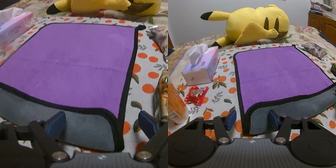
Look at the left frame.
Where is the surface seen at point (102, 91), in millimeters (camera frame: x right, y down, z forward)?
(28, 12, 218)

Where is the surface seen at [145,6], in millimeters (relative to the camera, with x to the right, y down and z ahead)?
(202, -263, 404)

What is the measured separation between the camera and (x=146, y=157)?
2.05 inches

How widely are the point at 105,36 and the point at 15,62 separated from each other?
0.738 ft

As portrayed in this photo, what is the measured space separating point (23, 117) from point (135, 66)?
208 millimetres

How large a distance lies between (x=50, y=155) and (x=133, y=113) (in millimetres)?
152

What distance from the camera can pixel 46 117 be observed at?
18.4 cm

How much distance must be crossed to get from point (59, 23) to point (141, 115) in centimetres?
40.9

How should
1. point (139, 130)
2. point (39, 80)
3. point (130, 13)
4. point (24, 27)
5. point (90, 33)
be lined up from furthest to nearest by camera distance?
1. point (130, 13)
2. point (24, 27)
3. point (90, 33)
4. point (39, 80)
5. point (139, 130)

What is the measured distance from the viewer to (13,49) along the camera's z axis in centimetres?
36.1

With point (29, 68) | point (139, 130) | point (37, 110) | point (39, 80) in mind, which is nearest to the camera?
point (139, 130)

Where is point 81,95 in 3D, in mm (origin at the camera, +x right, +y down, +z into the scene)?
(-3, 17, 219)

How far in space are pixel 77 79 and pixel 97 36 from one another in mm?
145

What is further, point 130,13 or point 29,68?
point 130,13

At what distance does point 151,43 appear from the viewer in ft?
0.989

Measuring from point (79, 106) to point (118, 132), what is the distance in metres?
0.078

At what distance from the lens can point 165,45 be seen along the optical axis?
0.257 meters

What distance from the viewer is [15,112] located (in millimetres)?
197

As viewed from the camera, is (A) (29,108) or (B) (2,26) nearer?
(A) (29,108)

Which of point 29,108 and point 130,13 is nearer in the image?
point 29,108

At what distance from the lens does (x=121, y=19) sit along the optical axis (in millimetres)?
476

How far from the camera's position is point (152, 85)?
0.695 feet

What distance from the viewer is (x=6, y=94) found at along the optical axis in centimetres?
21.3
